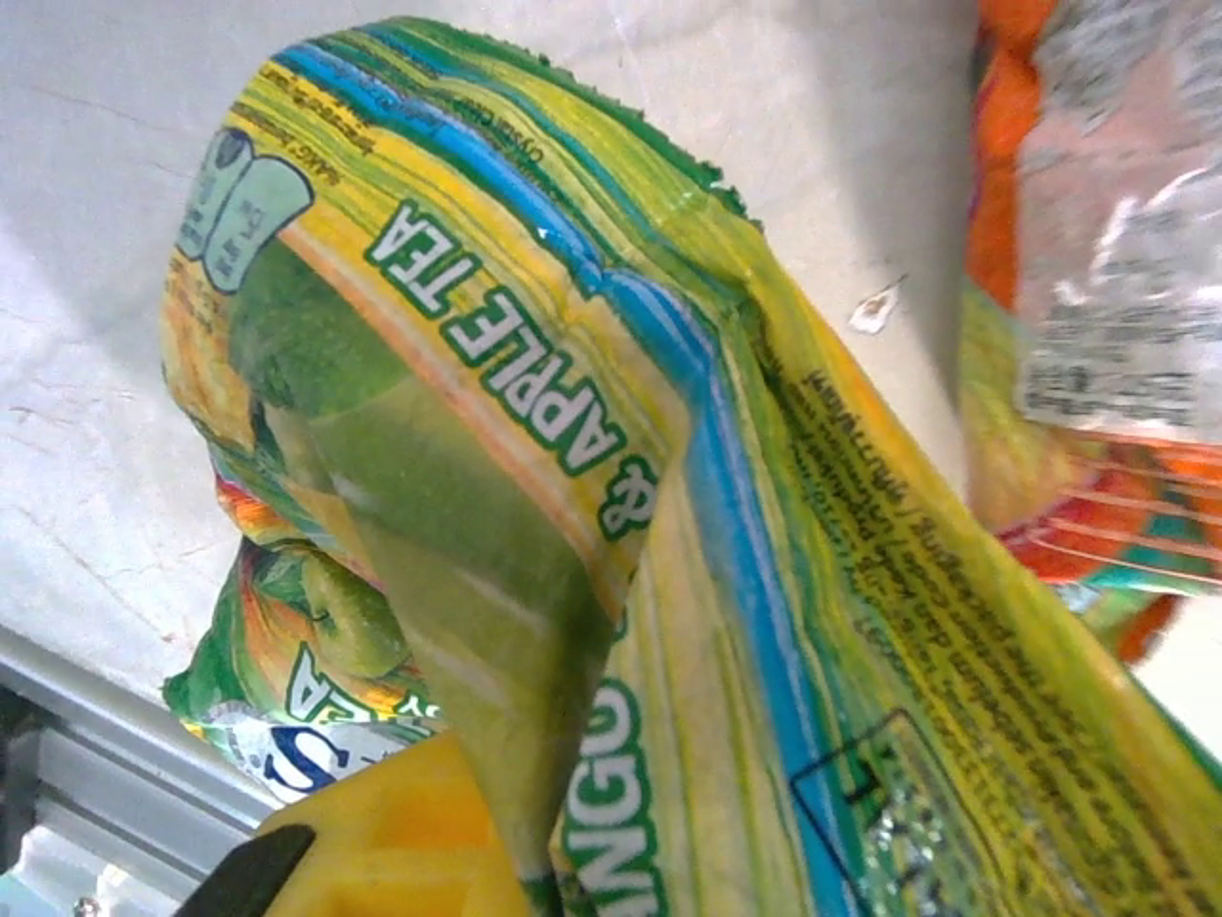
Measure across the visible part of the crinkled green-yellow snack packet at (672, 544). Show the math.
Real size ≈ 4.9 cm
Endpoints: (453, 729), (867, 381)
Size in pixels = √((867 - 453)² + (729 - 381)²) = 541 px
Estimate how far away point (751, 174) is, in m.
0.12
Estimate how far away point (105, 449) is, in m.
0.18
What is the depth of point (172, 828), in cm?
21.9
